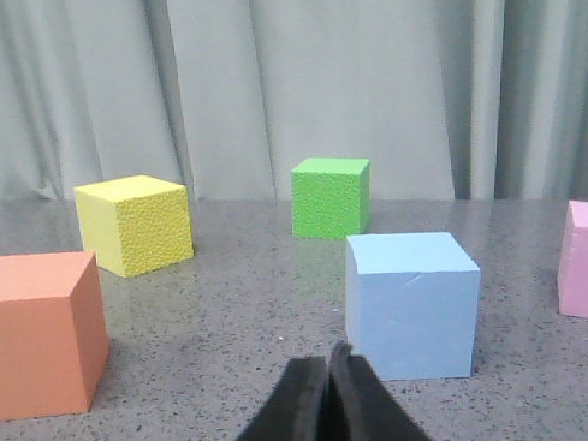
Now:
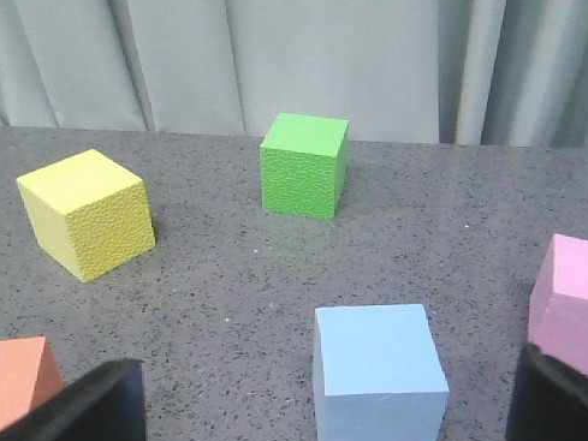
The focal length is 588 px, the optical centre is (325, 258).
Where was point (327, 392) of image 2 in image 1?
[361, 273]
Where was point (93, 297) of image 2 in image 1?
[133, 286]
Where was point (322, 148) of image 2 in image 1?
[347, 170]
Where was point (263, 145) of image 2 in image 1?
[294, 170]
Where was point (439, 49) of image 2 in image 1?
[447, 114]
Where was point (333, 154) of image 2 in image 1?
[357, 173]
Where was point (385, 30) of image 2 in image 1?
[398, 96]
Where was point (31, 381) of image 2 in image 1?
[80, 269]
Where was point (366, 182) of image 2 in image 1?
[388, 220]
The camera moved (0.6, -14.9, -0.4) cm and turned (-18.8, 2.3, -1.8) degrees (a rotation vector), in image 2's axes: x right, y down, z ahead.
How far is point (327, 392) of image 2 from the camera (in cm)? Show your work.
In image 1: (361, 273)
Lens distortion: small
Corrected for the turn = (361, 273) rotated by (18.8, -2.3, 1.8) degrees = (341, 75)
Shift in y = 75 - 392 = -317 px
Pixels from centre = 75 - 258 = -183 px
Depth = (focal length * move down - pixels from centre * move ahead) / shift = (588 * (-14.9) - (-183) * (-0.4)) / (-317) = (-8761.2 - 73.2) / (-317) = -8834.4 / (-317) = 27.9 cm
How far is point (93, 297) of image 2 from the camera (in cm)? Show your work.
In image 1: (133, 286)
Lens distortion: small
Corrected for the turn = (133, 286) rotated by (18.8, -2.3, 1.8) degrees = (100, 81)
Shift in y = 81 - 297 = -216 px
Pixels from centre = 81 - 258 = -177 px
Depth = (focal length * move down - pixels from centre * move ahead) / shift = (588 * (-14.9) - (-177) * (-0.4)) / (-216) = (-8761.2 - 70.8) / (-216) = -8832 / (-216) = 40.9 cm
